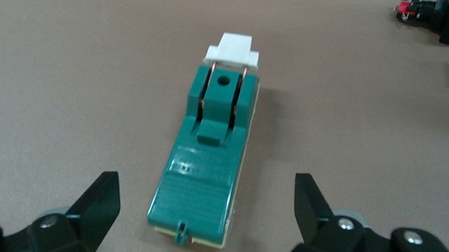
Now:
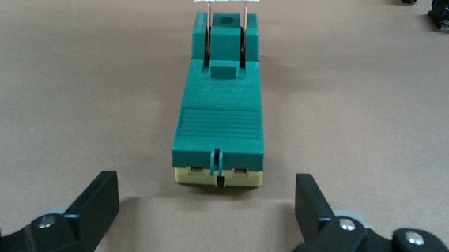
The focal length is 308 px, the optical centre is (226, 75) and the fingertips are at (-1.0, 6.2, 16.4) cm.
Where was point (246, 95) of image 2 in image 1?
[223, 168]
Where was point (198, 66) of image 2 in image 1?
[190, 125]
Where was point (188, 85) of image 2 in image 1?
[175, 147]
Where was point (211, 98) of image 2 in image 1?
[191, 165]
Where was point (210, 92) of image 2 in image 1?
[192, 159]
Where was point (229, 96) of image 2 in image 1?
[208, 166]
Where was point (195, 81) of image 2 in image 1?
[182, 143]
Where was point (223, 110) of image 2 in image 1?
[198, 182]
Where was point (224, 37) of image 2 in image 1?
[216, 102]
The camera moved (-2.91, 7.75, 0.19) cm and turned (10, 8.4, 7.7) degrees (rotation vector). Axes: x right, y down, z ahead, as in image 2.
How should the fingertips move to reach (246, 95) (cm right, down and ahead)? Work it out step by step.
In image 1: (223, 168)
Lens distortion: small
Without the rotation = (223, 168) rotated by (-10, -8.4, -7.7) degrees = (193, 234)
Shift in y = 234 − 95 = 139 px
Pixels from centre = 234 − 75 = 159 px
Depth = (focal length × move down − pixels from centre × move ahead) / shift = (308 × 7.75 − 159 × 0.19) / 139 = (2387 − 30.21) / 139 = 2356.79 / 139 = 17.0 cm
Right of the camera = (x − centre x) × depth / focal length = (246 − 226) × 17.0 / 308 = 1.1 cm
Down from the camera = (y − centre y) × depth / focal length = (95 − 75) × 17.0 / 308 = 1.1 cm
Offset = (right, down, depth) − fingertips = (1.1, 1.1, 17.0) − (-1.0, 6.2, 16.4) = (2.1, -5.1, 0.6) cm
Between the fingers? no
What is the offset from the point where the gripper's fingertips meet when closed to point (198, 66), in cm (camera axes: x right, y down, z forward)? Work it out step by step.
In image 1: (190, 125)
Lens distortion: small
Without the rotation = (190, 125) rotated by (-10, -8.4, -7.7) degrees = (152, 193)
Shift in y = 193 − 66 = 127 px
Pixels from centre = 193 − 75 = 118 px
Depth = (focal length × move down − pixels from centre × move ahead) / shift = (308 × 7.75 − 118 × 0.19) / 127 = (2387 − 22.42) / 127 = 2364.58 / 127 = 18.6 cm
Right of the camera = (x − centre x) × depth / focal length = (198 − 226) × 18.6 / 308 = -1.7 cm
Down from the camera = (y − centre y) × depth / focal length = (66 − 75) × 18.6 / 308 = -0.5 cm
Offset = (right, down, depth) − fingertips = (-1.7, -0.5, 18.6) − (-1.0, 6.2, 16.4) = (-0.7, -6.7, 2.2) cm
Between the fingers? no
